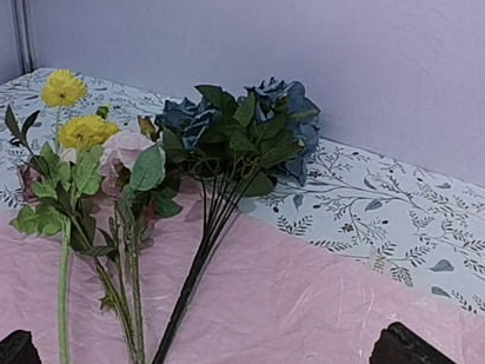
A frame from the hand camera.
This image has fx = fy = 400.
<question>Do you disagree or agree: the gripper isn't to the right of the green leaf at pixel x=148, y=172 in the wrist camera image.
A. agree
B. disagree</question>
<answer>B</answer>
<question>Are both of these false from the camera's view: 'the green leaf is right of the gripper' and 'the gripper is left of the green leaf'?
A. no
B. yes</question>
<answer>B</answer>
